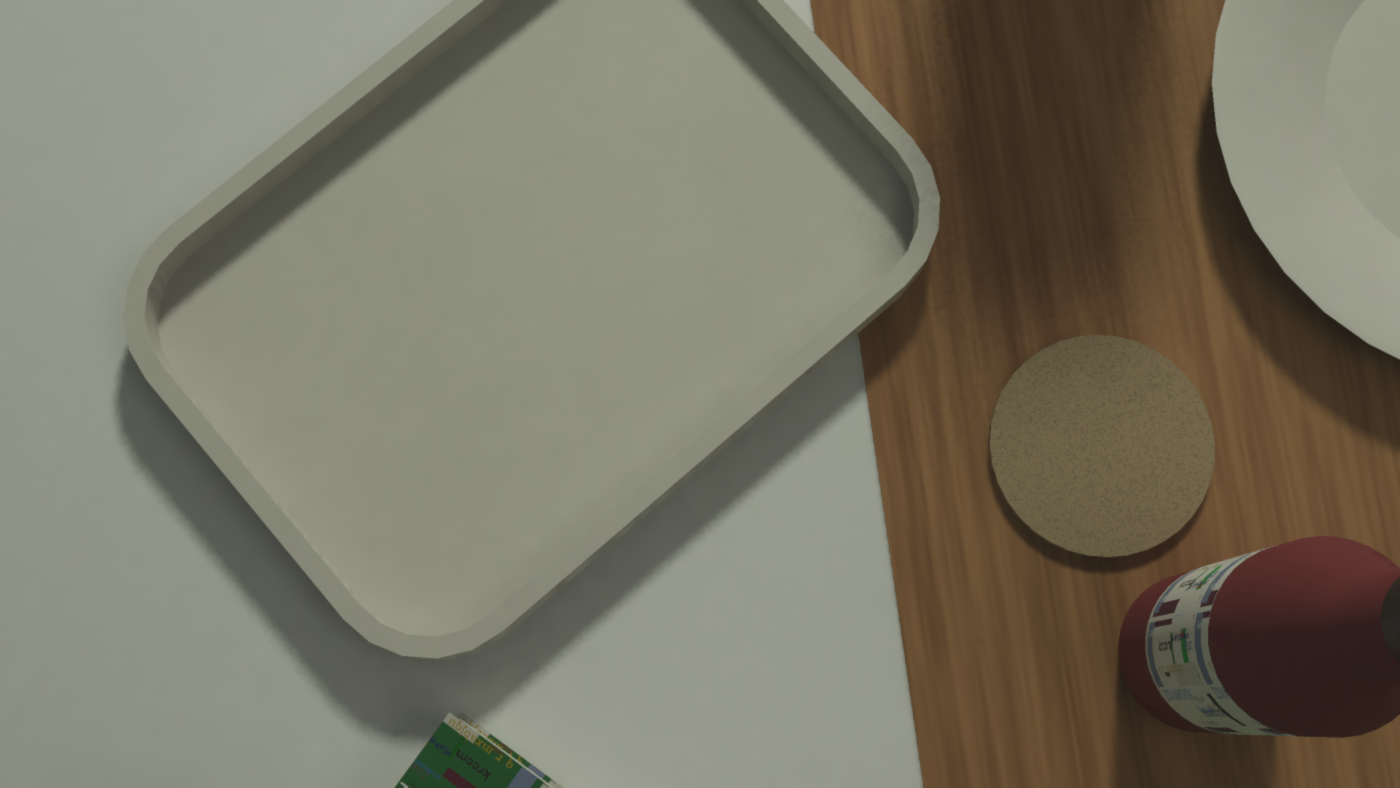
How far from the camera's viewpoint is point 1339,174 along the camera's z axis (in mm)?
676

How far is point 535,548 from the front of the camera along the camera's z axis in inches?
25.56

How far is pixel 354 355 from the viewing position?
0.663 metres

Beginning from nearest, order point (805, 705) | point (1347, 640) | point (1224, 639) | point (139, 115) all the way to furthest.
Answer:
point (1347, 640) < point (1224, 639) < point (805, 705) < point (139, 115)

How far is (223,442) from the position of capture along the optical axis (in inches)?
25.20

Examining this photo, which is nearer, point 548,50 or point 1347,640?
point 1347,640

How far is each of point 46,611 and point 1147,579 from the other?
0.420 metres

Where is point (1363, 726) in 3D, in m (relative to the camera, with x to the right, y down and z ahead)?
(0.194, 0.097, 0.497)

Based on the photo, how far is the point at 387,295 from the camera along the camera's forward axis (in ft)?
2.190

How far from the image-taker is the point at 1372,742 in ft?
2.098

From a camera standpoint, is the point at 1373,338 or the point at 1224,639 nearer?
the point at 1224,639

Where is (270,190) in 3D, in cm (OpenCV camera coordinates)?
(-17.0, -8.1, 67.5)

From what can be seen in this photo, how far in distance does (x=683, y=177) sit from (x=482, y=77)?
91mm

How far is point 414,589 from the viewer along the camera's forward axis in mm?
646

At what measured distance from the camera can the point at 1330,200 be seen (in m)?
0.670

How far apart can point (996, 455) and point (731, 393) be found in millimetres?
105

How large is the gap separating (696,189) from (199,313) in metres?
0.201
